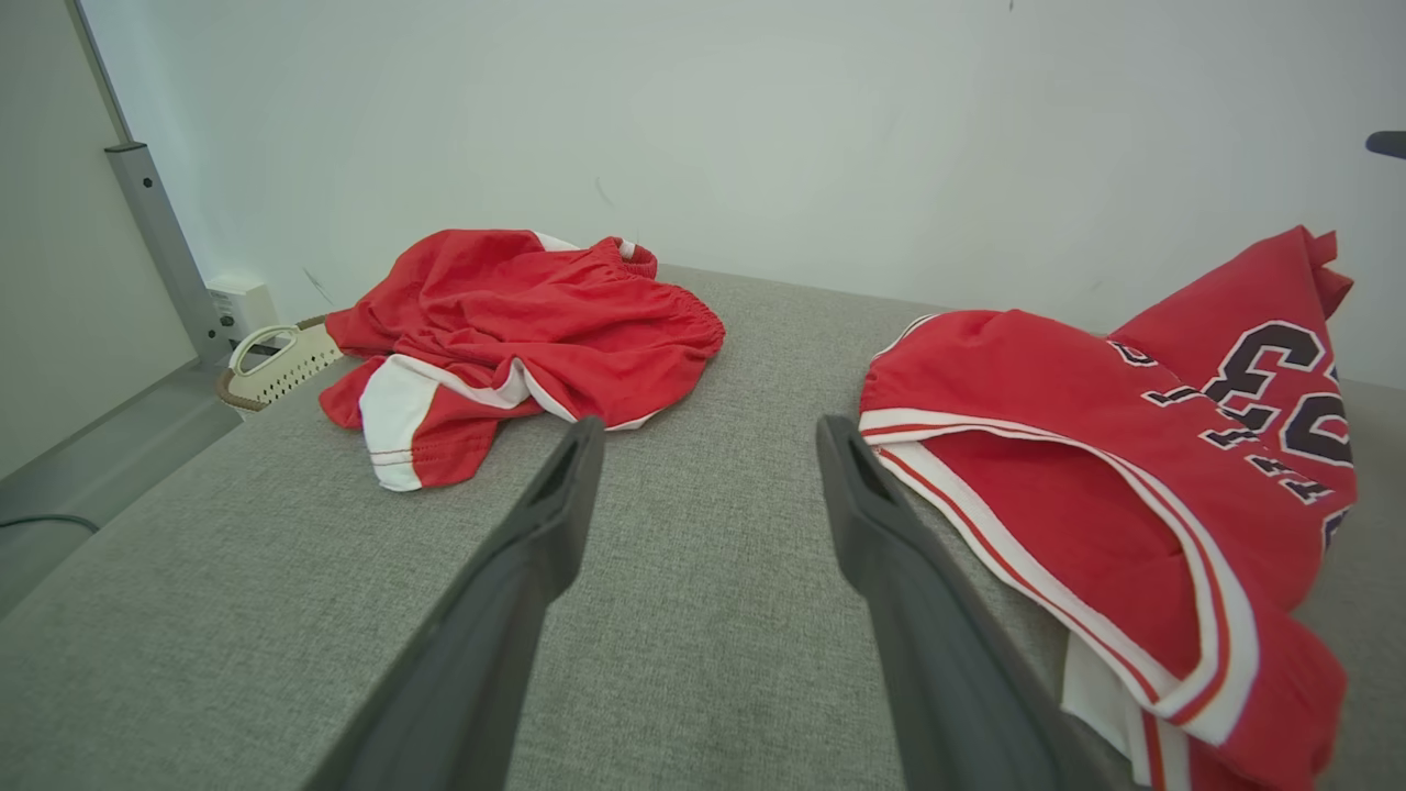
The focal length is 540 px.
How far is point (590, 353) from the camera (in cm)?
26.0
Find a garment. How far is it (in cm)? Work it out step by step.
Location: (514, 325)
Opposite edges: (321, 395), (678, 287)
Span in pixels = √((678 - 321)² + (395 - 287)²) = 373 px
True span ≈ 19.2 cm
Distance = focal length · true span / span in pixels = 540 · 19.2 / 373 = 27.8 cm
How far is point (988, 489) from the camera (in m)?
0.23
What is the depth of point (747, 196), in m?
0.58
